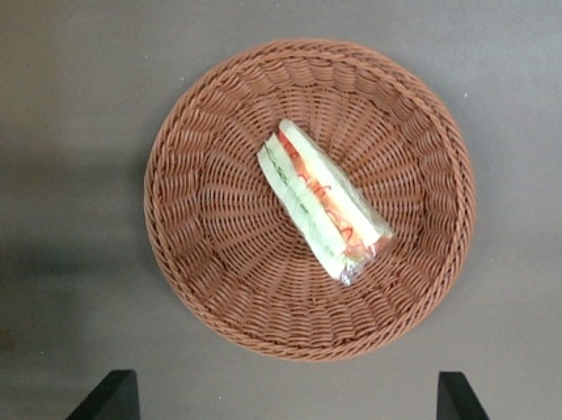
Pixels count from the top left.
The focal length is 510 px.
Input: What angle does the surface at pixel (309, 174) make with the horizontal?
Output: about 41°
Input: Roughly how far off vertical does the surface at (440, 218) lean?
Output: about 27°
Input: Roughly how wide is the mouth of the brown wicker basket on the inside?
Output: about 0.273 meters
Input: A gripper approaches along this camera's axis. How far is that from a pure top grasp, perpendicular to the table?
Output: about 15°
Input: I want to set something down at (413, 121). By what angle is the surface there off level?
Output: about 61°
